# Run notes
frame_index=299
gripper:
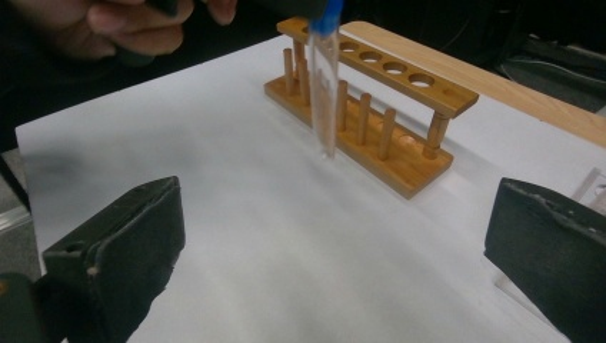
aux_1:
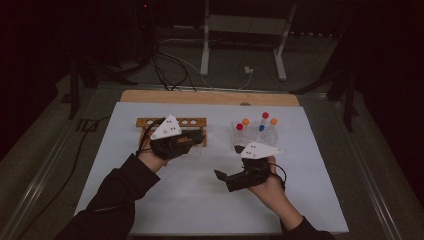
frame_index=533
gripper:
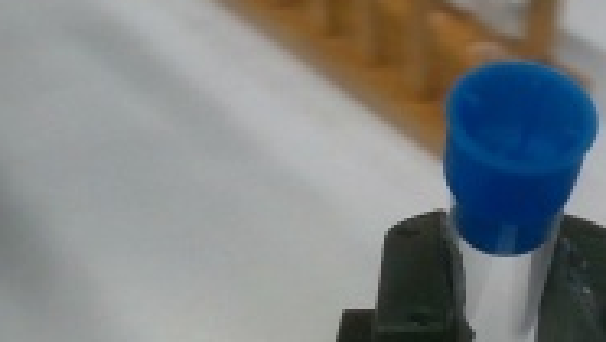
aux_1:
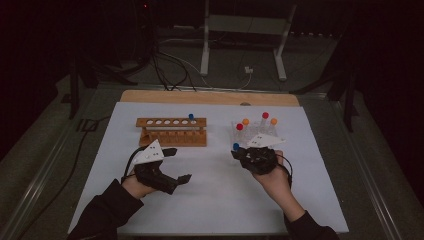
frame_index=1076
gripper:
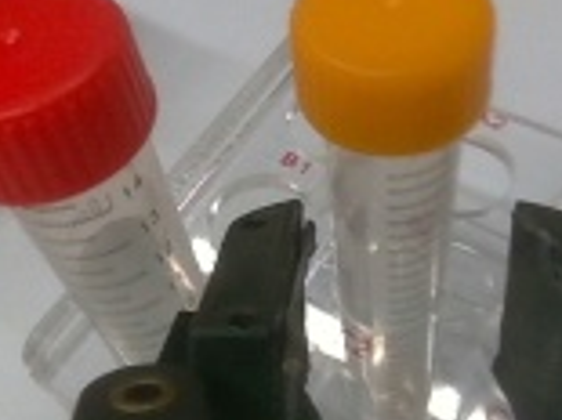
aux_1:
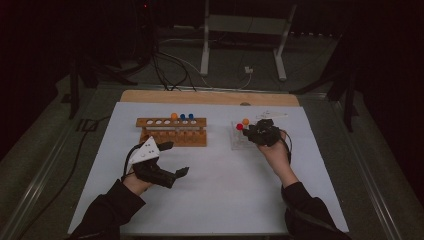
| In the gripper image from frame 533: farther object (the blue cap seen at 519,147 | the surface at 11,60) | the surface at 11,60 |
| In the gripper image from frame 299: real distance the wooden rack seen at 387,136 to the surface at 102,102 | 15in |
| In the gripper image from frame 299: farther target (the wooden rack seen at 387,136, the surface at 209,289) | the wooden rack seen at 387,136 |
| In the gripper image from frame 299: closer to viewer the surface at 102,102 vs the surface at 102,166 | the surface at 102,166 |
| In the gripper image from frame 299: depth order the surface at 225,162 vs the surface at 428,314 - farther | the surface at 225,162 |
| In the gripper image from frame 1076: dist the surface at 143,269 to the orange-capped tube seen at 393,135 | 1in |
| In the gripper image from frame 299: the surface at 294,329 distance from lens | 8in |
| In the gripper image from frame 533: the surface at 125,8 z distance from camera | 15in |
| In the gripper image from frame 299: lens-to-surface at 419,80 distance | 11in |
